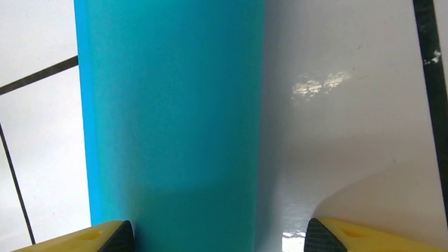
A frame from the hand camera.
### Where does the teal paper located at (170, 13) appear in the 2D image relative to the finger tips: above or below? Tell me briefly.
The teal paper located at (170, 13) appears above the finger tips in the 2D image.

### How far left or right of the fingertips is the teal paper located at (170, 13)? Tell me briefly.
It's 1.3 cm to the left.

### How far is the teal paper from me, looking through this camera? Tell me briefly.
Roughly 7.2 cm from the viewpoint.

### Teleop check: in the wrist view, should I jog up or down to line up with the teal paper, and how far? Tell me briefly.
Moving 6.4 cm up aligns it.

